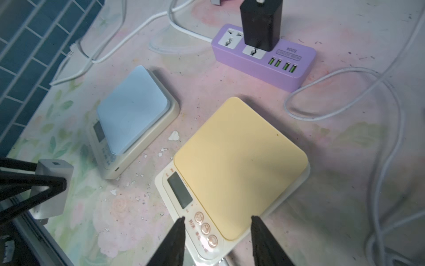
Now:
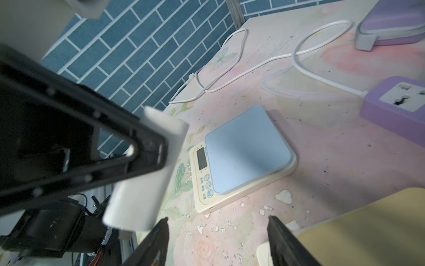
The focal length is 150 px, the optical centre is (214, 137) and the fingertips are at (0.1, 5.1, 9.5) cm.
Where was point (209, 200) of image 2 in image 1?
[113, 163]
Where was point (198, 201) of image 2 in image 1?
[103, 169]
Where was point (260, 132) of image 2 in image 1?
[144, 89]
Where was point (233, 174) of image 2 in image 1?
[127, 132]
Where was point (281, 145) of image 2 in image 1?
[160, 94]
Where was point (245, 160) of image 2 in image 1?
[135, 117]
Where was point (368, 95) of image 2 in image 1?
[213, 41]
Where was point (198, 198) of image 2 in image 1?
[103, 166]
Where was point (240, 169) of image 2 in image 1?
[132, 126]
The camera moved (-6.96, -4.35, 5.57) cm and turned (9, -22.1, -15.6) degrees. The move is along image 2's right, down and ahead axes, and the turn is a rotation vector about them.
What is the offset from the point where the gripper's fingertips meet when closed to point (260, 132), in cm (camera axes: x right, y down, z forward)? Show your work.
Match in image 1: (144, 89)
Lens distortion: small
Without the rotation = (144, 89) rotated by (-9, 22.1, 15.6) degrees = (218, 109)
Parallax in x = 218 - 260 = -42 px
Pixels from centre = 218 - 214 = 4 px
Depth = (focal length * move right - pixels from centre * move ahead) / parallax = (150 * (-6.96) - 4 * 5.57) / (-42) = (-1044 - 22.28) / (-42) = -1066.28 / (-42) = 25.4 cm
Right of the camera = (x - centre x) * depth / focal length = (260 - 214) * 25.4 / 150 = 7.8 cm
Down from the camera = (y - centre y) * depth / focal length = (132 - 137) * 25.4 / 150 = -0.8 cm
Offset = (right, down, depth) - fingertips = (7.8, -0.8, 25.4) - (0.1, 5.1, 9.5) = (7.7, -5.9, 15.9) cm
Between the fingers? no
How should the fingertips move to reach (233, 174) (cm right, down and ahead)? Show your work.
Match in image 1: (127, 132)
Lens distortion: small
Without the rotation = (127, 132) rotated by (-9, 22.1, 15.6) degrees = (193, 142)
Parallax in x = 193 - 233 = -40 px
Pixels from centre = 193 - 214 = -21 px
Depth = (focal length * move right - pixels from centre * move ahead) / parallax = (150 * (-6.96) - (-21) * 5.57) / (-40) = (-1044 - (-116.97)) / (-40) = -927.03 / (-40) = 23.2 cm
Right of the camera: about 3.0 cm
Down from the camera: about 5.3 cm
Offset = (right, down, depth) - fingertips = (3.0, 5.3, 23.2) - (0.1, 5.1, 9.5) = (2.9, 0.2, 13.7) cm
Between the fingers? no
